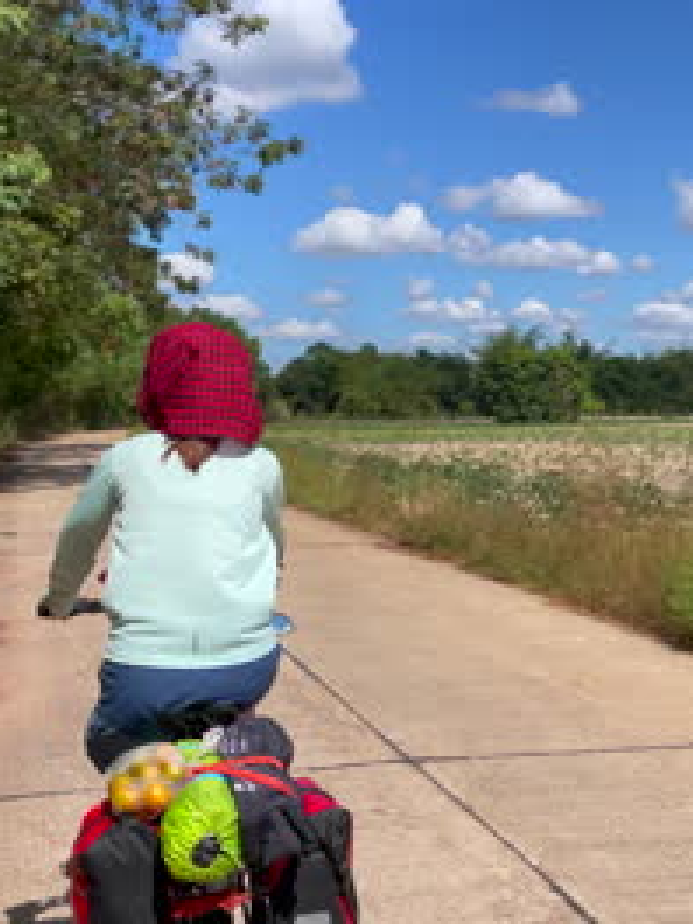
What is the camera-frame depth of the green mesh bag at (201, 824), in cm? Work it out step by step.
Opposite edges: (201, 773), (201, 886)
Actual size parallel to the image plane ~ 22.0 cm
Size in the image = 886 - 773 = 113 px
Focal length ~ 1360 px
Distance = focal length * actual size / size in the image = 1360 * 22.0 / 113 = 264.8 cm
